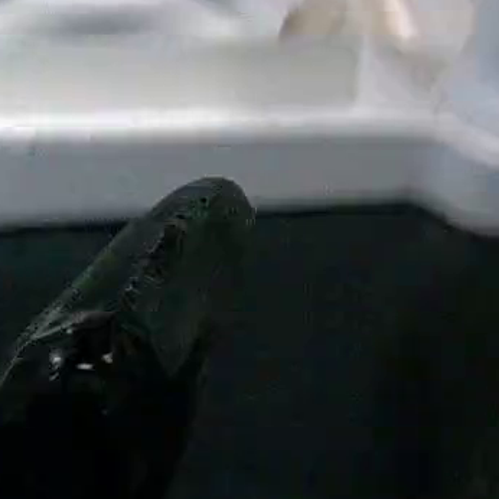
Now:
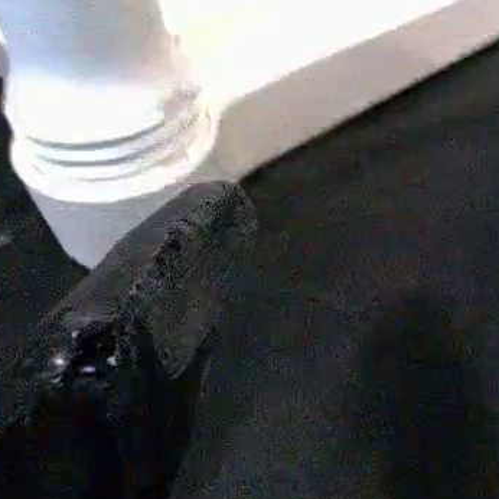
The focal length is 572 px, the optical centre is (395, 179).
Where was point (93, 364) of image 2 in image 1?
on the gripper
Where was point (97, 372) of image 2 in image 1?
on the gripper
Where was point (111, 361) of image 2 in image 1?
on the gripper
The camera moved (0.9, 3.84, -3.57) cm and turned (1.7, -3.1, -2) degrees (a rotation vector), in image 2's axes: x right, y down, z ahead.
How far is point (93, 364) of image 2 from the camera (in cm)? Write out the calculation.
Match in image 1: it moves with the camera, so can't triangulate
Depth by eye ≈ 6.5 cm
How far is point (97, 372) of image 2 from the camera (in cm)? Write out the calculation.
Match in image 1: it moves with the camera, so can't triangulate
Depth by eye ≈ 6.5 cm
